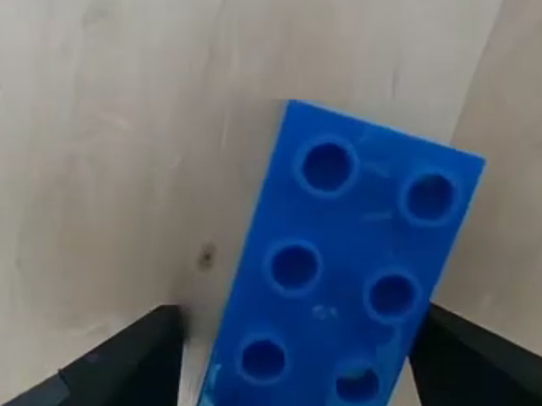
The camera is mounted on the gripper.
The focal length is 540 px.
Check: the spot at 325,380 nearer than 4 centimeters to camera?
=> No
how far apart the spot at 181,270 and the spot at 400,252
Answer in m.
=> 0.043 meters
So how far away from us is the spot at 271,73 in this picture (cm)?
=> 9.8 centimeters
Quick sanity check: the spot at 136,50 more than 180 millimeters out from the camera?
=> No
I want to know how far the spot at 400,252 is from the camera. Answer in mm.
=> 83 millimeters
